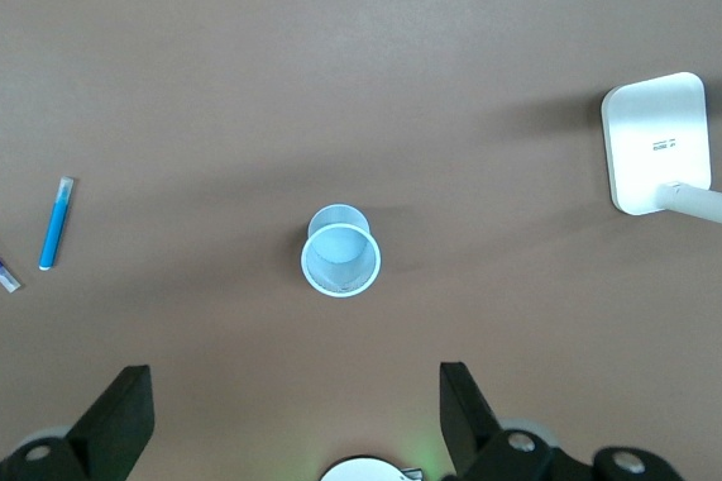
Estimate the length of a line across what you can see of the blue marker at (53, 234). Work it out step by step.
Physical size ≈ 13.4 cm
Edges: (44, 270), (68, 177)
Apparent size = √((68 - 44)² + (270 - 177)²) = 96 px
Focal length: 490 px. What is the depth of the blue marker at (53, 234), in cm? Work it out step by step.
Distance from the camera = focal length · physical size / apparent size = 490 · 13.4 / 96 = 68.4 cm
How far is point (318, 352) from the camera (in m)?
0.69
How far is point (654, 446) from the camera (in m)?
0.73
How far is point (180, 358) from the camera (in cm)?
69.8
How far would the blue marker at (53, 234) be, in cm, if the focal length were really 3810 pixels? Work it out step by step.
Distance from the camera = focal length · physical size / apparent size = 3810 · 13.4 / 96 = 531.8 cm
